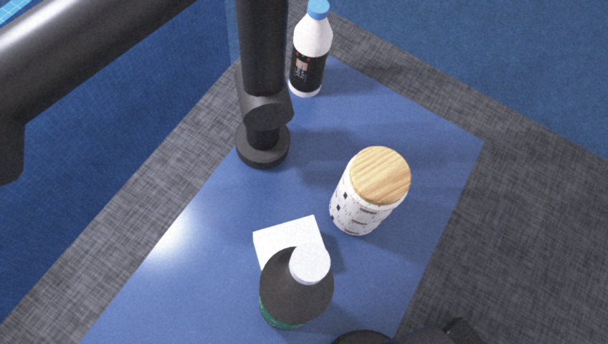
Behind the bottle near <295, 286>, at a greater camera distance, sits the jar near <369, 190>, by 159 millimetres.
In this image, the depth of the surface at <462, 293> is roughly 614 millimetres.
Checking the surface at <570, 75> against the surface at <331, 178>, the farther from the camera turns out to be the surface at <570, 75>.
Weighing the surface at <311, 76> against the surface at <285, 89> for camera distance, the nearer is the surface at <285, 89>.
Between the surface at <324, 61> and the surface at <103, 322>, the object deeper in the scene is the surface at <324, 61>.
